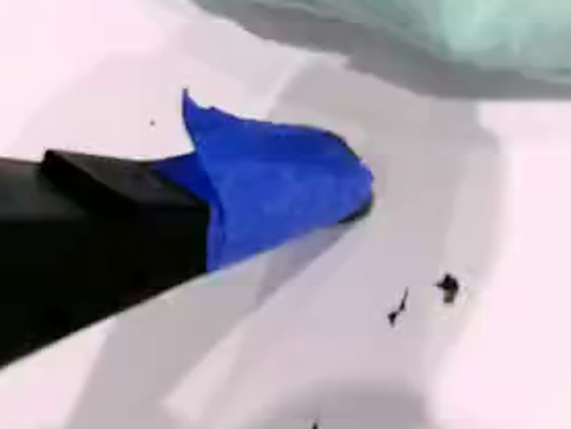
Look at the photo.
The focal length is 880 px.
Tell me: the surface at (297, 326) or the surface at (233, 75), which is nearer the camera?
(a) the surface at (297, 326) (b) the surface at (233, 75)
(a)
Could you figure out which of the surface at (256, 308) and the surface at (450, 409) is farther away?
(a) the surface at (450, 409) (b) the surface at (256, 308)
(b)
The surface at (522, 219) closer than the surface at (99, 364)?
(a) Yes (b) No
(a)
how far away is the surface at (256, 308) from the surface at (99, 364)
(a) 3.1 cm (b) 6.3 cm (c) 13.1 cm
(a)
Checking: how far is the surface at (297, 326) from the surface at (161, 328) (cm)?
2.6 cm
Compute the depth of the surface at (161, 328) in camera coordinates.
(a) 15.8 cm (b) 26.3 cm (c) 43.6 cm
(a)
